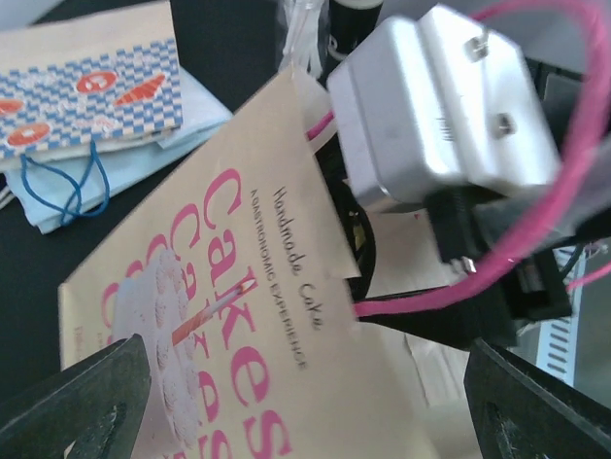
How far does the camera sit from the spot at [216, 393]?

16.9 cm

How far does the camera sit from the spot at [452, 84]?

8.1 cm

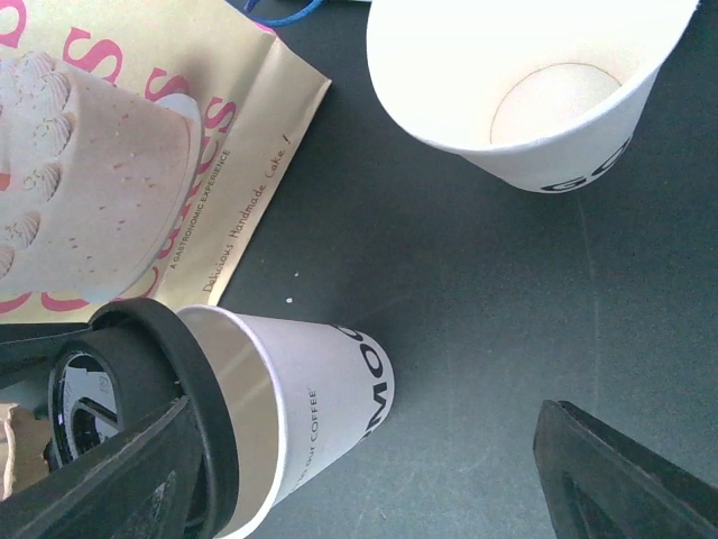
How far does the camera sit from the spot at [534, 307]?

21.1 cm

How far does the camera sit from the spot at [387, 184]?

25.8 cm

